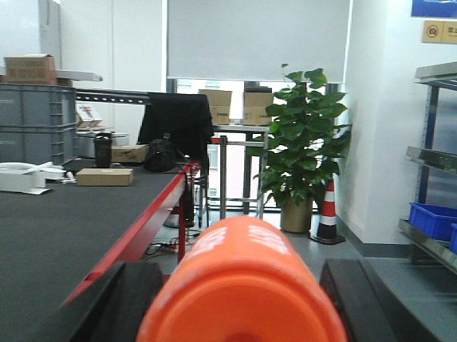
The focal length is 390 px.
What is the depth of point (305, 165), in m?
4.37
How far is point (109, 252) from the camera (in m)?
0.97
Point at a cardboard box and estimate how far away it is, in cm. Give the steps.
Position in the image: (88, 177)
Endpoints: (76, 176), (132, 176)
Size in pixels = 132 - 76 = 56 px
Real size: about 22.6 cm
Distance = focal length * real size / size in pixels = 390 * 22.6 / 56 = 157.4 cm
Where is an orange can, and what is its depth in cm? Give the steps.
Position in the image: (241, 314)
Endpoints: (155, 299), (328, 299)
Size in pixels = 328 - 155 = 173 px
Real size: about 3.8 cm
Distance = focal length * real size / size in pixels = 390 * 3.8 / 173 = 8.6 cm
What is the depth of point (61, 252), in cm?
92.0
